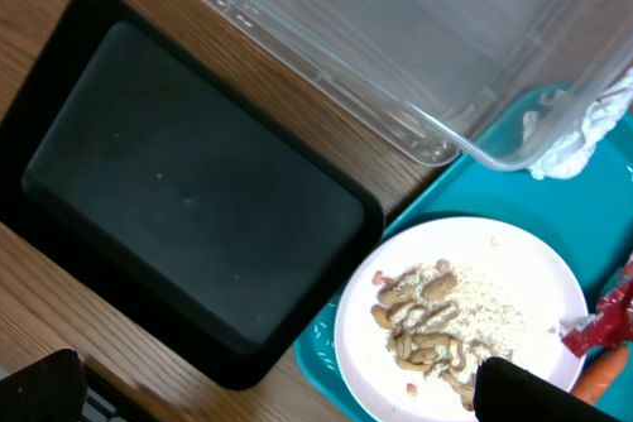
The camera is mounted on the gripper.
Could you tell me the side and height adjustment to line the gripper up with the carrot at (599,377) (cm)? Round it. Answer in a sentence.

Shift 24 centimetres to the right and 17 centimetres down.

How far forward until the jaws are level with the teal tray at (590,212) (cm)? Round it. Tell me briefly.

Around 21 centimetres to go.

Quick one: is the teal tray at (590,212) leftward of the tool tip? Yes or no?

No

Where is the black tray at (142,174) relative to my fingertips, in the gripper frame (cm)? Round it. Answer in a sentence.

In the gripper's own frame, the offset from the fingertips to the black tray at (142,174) is 11 centimetres to the left, 4 centimetres down and 25 centimetres forward.

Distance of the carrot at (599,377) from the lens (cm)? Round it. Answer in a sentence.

I'd say 31 centimetres.

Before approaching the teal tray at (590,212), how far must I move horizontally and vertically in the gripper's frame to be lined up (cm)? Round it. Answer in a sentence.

The sideways and vertical offset from the gripper's axis to the teal tray at (590,212) is 23 centimetres to the right and 5 centimetres down.

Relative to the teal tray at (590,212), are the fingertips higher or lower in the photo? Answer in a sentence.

In the photo, the fingertips appear lower than the teal tray at (590,212).

